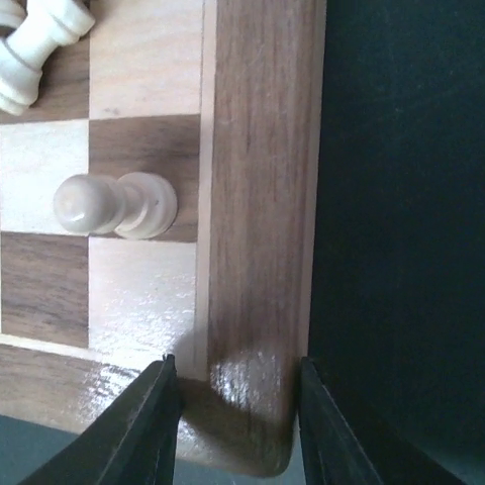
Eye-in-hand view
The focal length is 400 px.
1. How far is the board seen at [33, 318] from the end of the gripper fingers? A rough figure will do.
58mm
